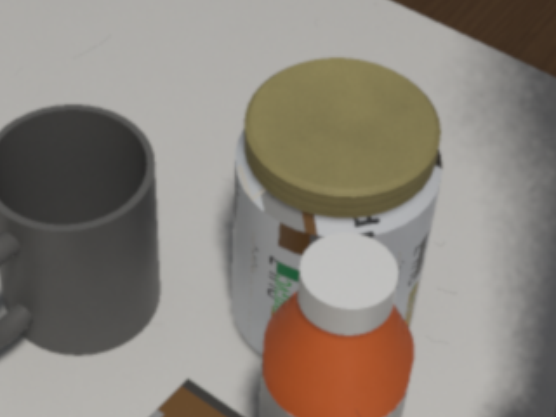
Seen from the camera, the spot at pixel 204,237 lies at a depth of 58 centimeters.
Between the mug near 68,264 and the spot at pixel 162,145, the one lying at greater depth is the spot at pixel 162,145.
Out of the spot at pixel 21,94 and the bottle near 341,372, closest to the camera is the bottle near 341,372.
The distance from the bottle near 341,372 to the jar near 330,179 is 7 centimeters.
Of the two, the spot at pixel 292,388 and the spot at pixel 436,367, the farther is the spot at pixel 436,367.
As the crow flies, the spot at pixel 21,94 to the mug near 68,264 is 17 centimeters.
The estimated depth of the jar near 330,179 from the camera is 45 centimeters.
